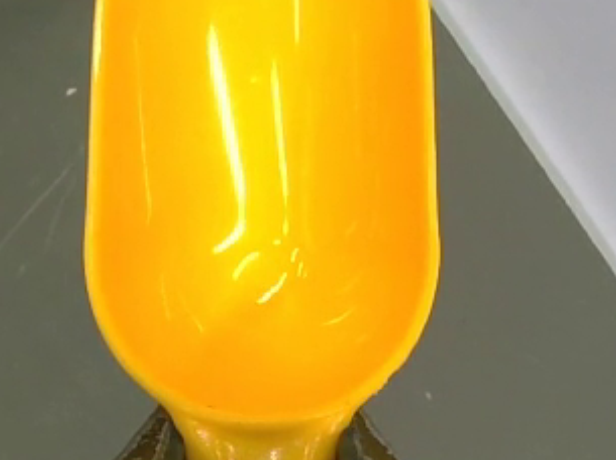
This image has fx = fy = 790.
Q1. What's the camera-distance offset of the surface at (570, 65) beyond the surface at (514, 432)?
Options: 194 millimeters | 808 millimeters | 95 millimeters | 396 millimeters
A1. 95 millimeters

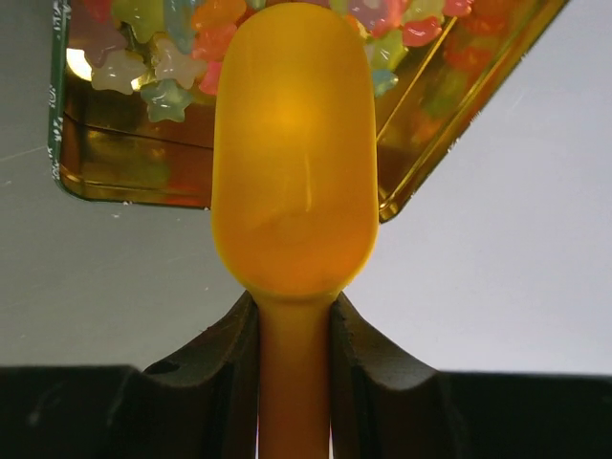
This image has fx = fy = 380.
Q2. What's the camera-distance offset of the surface at (582, 92) beyond the surface at (314, 378)?
Options: 80 millimeters | 225 millimeters | 113 millimeters | 160 millimeters
A2. 225 millimeters

